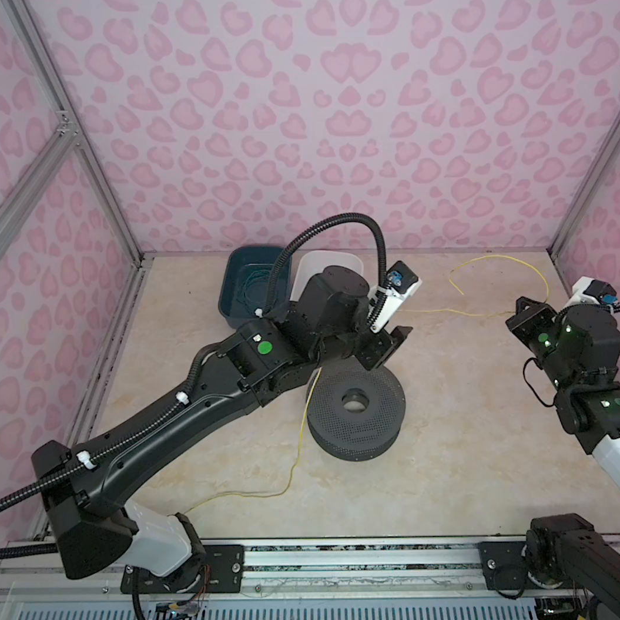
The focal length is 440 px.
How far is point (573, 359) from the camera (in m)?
0.574
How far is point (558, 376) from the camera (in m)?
0.598
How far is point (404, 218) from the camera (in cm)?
118.1
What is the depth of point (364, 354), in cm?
59.5
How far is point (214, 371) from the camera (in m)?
0.455
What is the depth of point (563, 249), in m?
1.233
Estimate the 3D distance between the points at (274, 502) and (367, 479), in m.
0.181
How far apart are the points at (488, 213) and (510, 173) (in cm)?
12.6
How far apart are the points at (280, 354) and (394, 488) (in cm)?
52.2
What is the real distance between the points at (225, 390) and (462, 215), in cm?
92.4
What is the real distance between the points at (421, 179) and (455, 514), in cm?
74.3
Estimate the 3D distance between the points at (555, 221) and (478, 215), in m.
0.219
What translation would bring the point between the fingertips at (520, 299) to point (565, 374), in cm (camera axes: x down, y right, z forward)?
9.7, -1.9, -17.5
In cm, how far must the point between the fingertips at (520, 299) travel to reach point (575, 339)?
21.2
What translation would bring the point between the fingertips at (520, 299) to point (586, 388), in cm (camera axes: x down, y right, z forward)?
11.1, -0.3, -19.5
